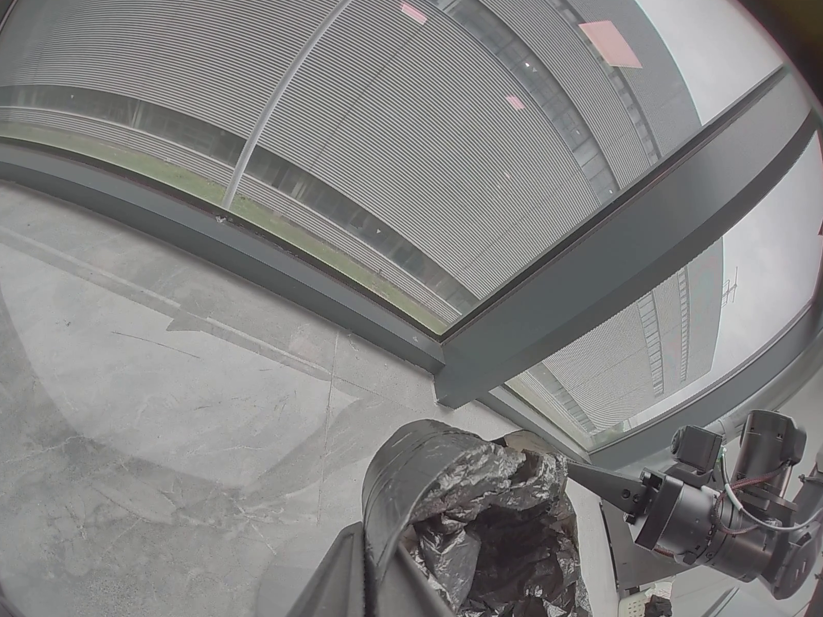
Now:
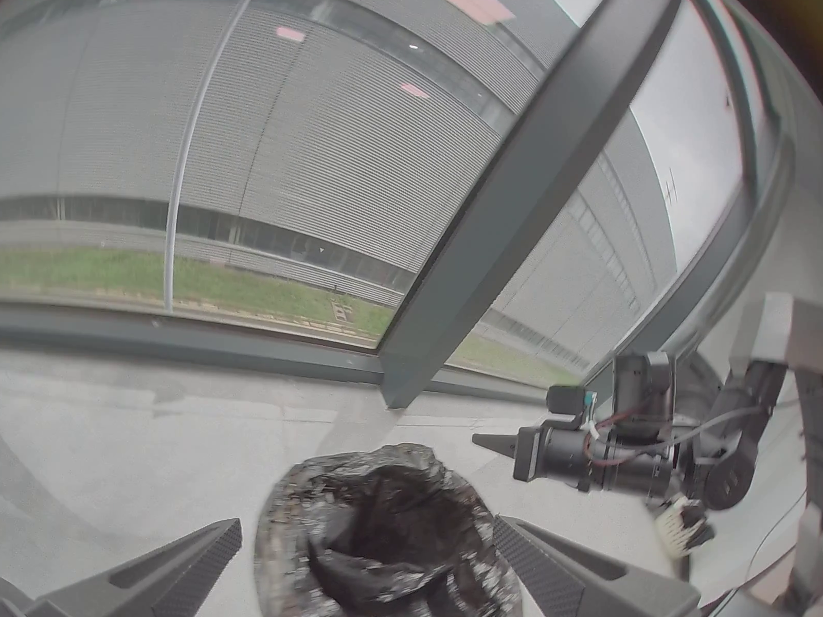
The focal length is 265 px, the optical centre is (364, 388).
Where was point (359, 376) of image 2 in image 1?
[419, 358]
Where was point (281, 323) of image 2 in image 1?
[357, 271]
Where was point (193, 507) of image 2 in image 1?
[199, 444]
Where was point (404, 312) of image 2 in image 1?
[488, 307]
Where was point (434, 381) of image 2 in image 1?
[490, 394]
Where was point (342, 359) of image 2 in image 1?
[407, 333]
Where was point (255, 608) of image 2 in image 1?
[242, 593]
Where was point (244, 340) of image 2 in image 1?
[312, 273]
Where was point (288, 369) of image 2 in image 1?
[349, 322]
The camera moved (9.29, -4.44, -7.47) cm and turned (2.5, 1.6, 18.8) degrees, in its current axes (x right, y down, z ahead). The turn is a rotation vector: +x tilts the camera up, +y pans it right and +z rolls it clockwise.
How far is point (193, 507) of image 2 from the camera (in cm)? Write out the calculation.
In image 1: (199, 444)
Lens distortion: too large to triangulate
Depth ~ 33.8 cm
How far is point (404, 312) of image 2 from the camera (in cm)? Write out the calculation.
In image 1: (488, 307)
Lens distortion: too large to triangulate
Depth ~ 63.1 cm
